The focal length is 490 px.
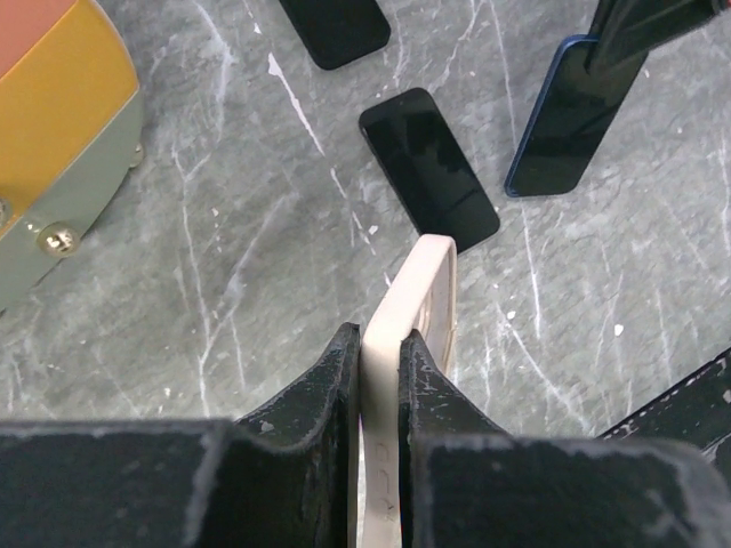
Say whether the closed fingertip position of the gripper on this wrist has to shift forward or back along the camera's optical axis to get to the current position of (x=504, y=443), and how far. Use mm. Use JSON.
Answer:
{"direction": "back", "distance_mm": 116}

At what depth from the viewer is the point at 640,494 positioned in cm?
3.1

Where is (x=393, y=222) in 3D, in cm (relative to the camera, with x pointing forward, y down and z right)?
(42.4, -4.5, 2.5)

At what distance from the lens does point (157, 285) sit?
0.395m

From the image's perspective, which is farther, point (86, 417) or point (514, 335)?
point (514, 335)

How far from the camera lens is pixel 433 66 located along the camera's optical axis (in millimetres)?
448

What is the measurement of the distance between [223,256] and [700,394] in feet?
1.473

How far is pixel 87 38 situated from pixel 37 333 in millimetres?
229

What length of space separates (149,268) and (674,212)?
1.569ft

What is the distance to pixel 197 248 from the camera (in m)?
0.403

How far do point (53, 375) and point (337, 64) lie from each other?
33.3 centimetres

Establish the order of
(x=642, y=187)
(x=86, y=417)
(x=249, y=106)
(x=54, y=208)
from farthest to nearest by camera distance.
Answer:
(x=642, y=187)
(x=249, y=106)
(x=86, y=417)
(x=54, y=208)

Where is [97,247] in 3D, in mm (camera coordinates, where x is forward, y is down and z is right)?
(394, -21, -204)

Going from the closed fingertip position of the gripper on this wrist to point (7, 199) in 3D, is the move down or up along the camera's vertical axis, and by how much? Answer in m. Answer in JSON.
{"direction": "up", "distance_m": 0.058}

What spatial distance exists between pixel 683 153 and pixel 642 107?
0.062 meters

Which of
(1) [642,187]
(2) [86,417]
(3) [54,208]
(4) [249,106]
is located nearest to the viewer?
(3) [54,208]

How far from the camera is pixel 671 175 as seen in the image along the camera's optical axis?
464 millimetres

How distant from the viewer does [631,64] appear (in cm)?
33.2

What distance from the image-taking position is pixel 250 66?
427 mm

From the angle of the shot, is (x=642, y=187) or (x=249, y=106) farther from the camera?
(x=642, y=187)

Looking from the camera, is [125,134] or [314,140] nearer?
[125,134]

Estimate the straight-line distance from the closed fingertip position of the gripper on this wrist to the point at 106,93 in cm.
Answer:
24.4

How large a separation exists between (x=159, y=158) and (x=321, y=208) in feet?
0.440

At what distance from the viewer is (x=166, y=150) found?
16.14 inches

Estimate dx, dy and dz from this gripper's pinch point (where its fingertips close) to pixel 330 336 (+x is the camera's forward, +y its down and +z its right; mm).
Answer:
(256, 32, -34)

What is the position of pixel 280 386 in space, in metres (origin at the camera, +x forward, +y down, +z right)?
(0.396, 0.089, -0.066)

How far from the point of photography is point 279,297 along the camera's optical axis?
405 mm
